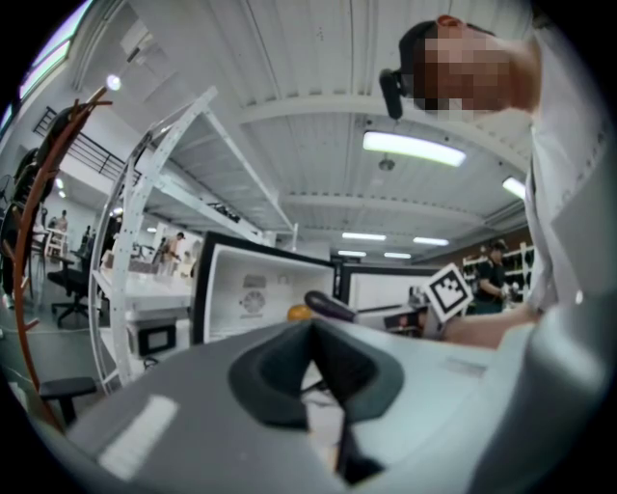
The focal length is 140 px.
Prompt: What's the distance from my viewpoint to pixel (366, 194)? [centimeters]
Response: 262.5

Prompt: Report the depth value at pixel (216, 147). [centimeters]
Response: 66.0

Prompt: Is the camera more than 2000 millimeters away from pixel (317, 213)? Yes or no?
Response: yes

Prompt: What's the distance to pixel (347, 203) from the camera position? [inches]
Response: 110.6

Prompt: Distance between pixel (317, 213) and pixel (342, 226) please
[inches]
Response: 40.6

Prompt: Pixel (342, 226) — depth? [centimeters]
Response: 434.8

